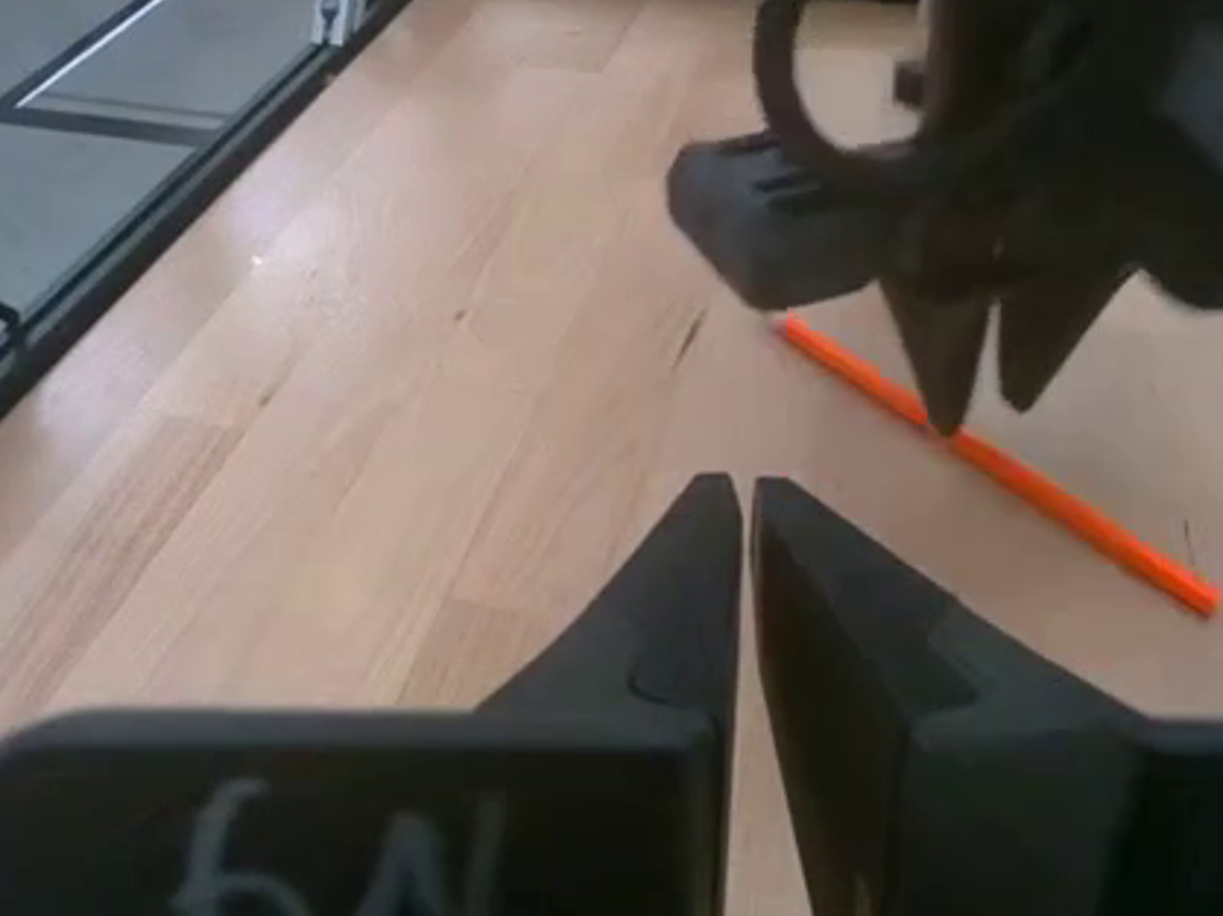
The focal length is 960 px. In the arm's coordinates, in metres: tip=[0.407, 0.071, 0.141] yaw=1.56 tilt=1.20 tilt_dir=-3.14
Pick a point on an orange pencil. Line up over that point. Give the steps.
Orange pencil: at (1007, 472)
Spot straight below the gripper: below the image
Offset right in the image: about 0.097 m
Offset up in the image: about 0.135 m
Image right, in the arm's axes = (cos(yaw), sin(yaw)) = (cos(1.56), sin(1.56)) = (0.011, 1.000)
Image up, in the arm's axes = (-sin(yaw), cos(yaw)) = (-1.000, 0.011)
Move = offset right * image right + offset up * image up = 0.097 * (0.011, 1.000) + 0.135 * (-1.000, 0.011) = (-0.134, 0.098) m
Target = tip + move = (0.407, 0.071) + (-0.134, 0.098) = (0.273, 0.169) m
Distance to move = sqrt((-0.134)^2 + 0.098^2) = 0.166 m
Already lined up (within 0.02 m)? 0.166 >= 0.02, so no
